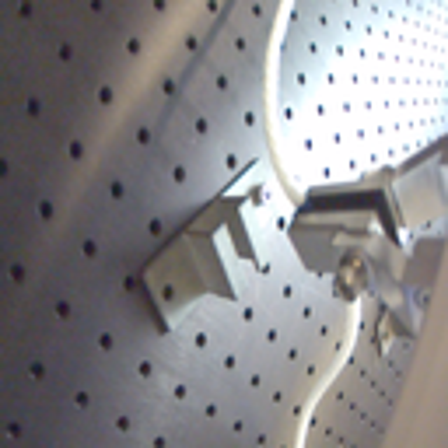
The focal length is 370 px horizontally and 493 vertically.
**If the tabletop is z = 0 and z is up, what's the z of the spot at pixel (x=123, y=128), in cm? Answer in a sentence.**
It's 0.0 centimeters up.

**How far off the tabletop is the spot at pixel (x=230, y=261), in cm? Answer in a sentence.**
Its height is 2.9 centimeters.

